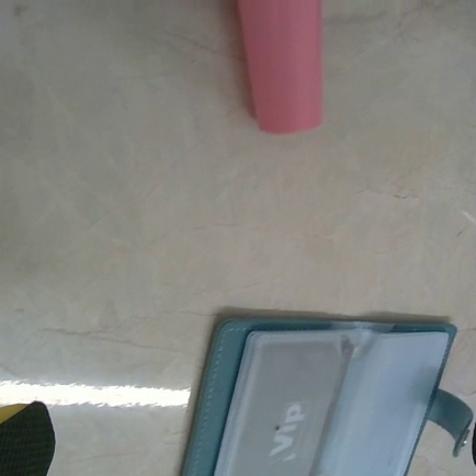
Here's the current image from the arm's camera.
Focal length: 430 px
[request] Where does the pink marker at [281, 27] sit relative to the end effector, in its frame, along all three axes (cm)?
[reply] Right: 0.6 centimetres, then up: 7.9 centimetres, then forward: 7.2 centimetres.
